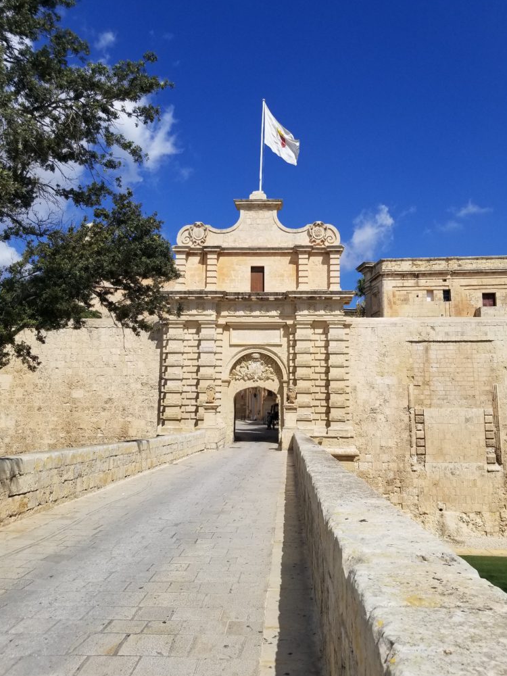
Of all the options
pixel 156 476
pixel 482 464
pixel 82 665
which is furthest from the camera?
pixel 482 464

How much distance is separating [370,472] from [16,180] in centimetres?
1419

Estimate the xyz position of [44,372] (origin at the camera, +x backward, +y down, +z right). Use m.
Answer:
(-18.59, 1.28, -7.84)

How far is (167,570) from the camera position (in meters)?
4.29

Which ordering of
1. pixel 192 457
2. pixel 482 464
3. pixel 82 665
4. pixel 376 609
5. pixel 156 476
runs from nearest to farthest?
pixel 376 609 < pixel 82 665 < pixel 156 476 < pixel 192 457 < pixel 482 464

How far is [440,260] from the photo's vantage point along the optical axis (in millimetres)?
26162

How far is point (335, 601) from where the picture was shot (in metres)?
2.15

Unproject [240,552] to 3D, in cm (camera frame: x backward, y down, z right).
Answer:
(-494, 215, -13)

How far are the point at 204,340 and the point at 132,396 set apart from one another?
11.1 ft

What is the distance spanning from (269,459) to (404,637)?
1293 cm

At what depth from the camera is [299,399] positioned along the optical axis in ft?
56.8

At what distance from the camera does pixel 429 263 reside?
86.1ft

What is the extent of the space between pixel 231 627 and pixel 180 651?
1.50ft

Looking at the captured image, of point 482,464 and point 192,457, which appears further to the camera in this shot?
point 482,464

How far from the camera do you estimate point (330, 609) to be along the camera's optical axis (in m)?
2.40

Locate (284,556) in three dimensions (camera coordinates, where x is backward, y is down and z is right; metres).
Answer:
(-4.84, 2.14, 0.30)

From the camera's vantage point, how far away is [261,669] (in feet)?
8.79

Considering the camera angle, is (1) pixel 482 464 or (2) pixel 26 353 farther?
(1) pixel 482 464

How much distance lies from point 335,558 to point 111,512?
16.8 ft

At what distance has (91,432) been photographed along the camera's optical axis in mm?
18268

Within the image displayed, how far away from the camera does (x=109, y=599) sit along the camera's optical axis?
3604mm

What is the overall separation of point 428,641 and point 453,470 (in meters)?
17.0

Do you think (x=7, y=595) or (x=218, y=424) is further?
(x=218, y=424)
